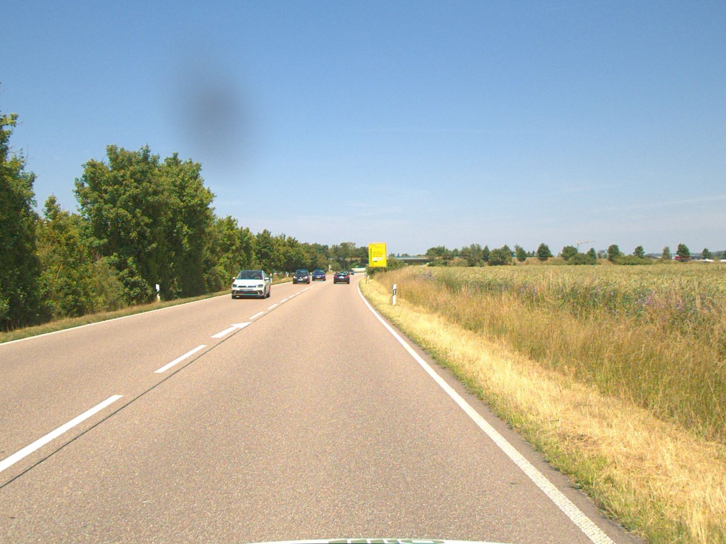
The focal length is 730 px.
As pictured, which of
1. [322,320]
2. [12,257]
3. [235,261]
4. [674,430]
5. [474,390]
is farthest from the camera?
[235,261]

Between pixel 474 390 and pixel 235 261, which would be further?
pixel 235 261

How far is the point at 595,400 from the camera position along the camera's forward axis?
374 inches

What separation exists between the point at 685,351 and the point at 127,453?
7470 millimetres

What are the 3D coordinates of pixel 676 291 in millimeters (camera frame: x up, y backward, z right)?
(-347, -13705, 5814)

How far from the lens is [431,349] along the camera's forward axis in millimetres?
14071

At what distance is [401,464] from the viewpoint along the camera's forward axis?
5.84 m

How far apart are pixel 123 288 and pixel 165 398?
24118mm

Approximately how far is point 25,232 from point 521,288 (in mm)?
14770

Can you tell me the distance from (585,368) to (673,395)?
116 inches

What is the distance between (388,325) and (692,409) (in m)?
12.5

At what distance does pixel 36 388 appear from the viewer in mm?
9266

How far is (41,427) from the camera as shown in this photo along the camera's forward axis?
6.96m

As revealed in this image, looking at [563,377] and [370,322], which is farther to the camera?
[370,322]

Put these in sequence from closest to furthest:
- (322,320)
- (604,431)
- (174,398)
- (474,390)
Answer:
1. (604,431)
2. (174,398)
3. (474,390)
4. (322,320)

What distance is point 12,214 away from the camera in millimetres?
19458

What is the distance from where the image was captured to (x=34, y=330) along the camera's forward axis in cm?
1763

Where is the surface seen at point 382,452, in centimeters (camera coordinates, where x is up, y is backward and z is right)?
(-145, -617, 16)

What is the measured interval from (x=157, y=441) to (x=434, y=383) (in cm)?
455

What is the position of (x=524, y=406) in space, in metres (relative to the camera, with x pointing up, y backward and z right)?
(-1.41, -8.11, 1.78)

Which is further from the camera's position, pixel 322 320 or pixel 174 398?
pixel 322 320

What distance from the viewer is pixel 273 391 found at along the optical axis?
9274 millimetres

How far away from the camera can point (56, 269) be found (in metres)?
21.3
